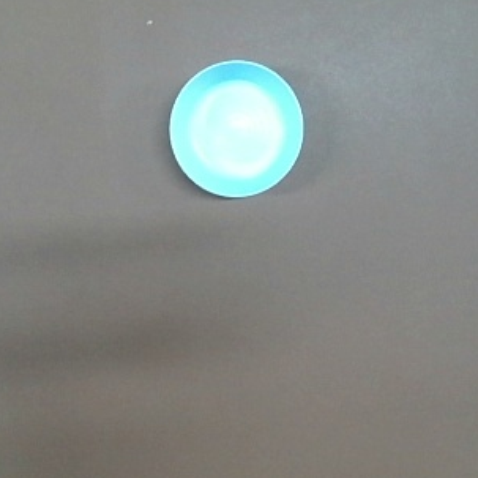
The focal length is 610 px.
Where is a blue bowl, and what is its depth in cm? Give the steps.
Position in the image: (235, 115)
Endpoints: (237, 60), (237, 196)
Size in the image = 196 - 60 = 136 px
Actual size ≈ 12.3 cm
Depth = focal length * actual size / size in the image = 610 * 12.3 / 136 = 55.2 cm
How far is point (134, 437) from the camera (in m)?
0.653
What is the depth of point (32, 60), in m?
0.579
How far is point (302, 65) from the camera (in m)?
0.573
